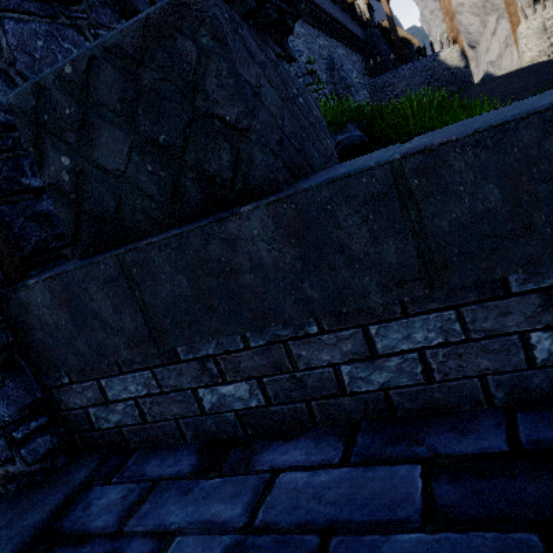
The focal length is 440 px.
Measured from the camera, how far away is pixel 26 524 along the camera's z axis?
2197 millimetres

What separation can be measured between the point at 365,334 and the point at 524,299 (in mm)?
610

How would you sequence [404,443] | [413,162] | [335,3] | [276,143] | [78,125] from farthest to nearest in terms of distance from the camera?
1. [335,3]
2. [78,125]
3. [276,143]
4. [404,443]
5. [413,162]

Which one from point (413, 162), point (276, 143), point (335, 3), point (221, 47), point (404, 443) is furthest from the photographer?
point (335, 3)

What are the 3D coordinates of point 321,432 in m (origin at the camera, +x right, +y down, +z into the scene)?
(0.21, 0.69, 2.03)

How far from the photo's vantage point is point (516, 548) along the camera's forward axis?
3.94 feet

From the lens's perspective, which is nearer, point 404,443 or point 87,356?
point 404,443

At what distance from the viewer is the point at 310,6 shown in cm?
2243

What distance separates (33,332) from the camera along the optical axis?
2.52 m

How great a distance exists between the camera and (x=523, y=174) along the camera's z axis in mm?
1389

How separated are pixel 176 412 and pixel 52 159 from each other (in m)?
1.50

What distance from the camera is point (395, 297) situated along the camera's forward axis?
1705 millimetres

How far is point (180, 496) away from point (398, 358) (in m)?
1.10

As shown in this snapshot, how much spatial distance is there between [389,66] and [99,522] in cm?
4365

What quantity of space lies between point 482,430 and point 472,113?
26.0ft

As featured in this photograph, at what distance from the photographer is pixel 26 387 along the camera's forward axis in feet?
8.59

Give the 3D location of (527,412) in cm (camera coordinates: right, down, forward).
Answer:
(93, 49, 162)

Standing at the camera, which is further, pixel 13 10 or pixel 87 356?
pixel 13 10

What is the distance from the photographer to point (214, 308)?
6.67 feet

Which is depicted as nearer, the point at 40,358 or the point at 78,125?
the point at 78,125

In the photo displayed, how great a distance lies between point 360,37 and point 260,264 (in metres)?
40.0

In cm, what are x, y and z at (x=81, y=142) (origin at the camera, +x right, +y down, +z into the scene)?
(-101, -71, 230)

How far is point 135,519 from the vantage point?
6.49 ft
